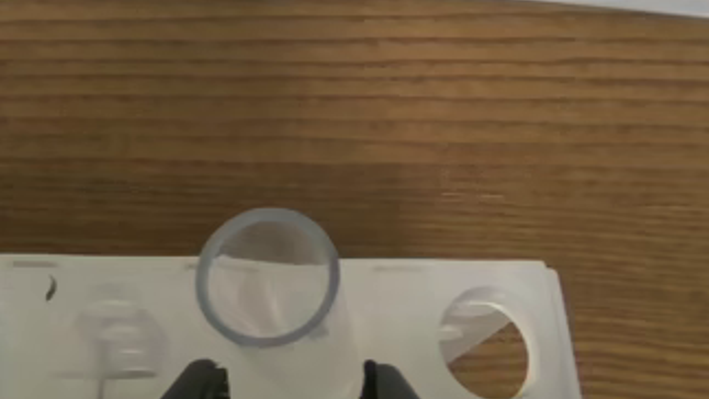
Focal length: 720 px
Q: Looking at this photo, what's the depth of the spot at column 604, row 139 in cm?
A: 26.2cm.
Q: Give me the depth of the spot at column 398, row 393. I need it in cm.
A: 8.9cm.
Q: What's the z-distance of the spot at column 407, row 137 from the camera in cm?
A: 24.6cm.
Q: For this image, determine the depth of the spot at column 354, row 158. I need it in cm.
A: 23.7cm.
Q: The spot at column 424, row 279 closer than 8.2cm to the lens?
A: No.
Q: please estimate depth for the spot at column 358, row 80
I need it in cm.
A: 25.1cm.
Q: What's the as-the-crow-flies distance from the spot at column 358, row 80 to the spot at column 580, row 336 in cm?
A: 11.0cm.
